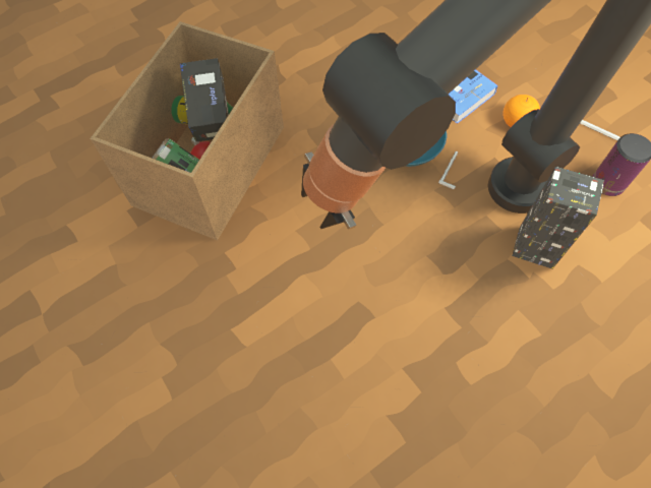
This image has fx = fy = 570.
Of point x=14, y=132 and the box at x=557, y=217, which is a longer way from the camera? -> point x=14, y=132
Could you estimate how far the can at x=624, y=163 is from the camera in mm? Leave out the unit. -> 1053
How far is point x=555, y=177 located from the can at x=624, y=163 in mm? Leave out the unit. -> 220
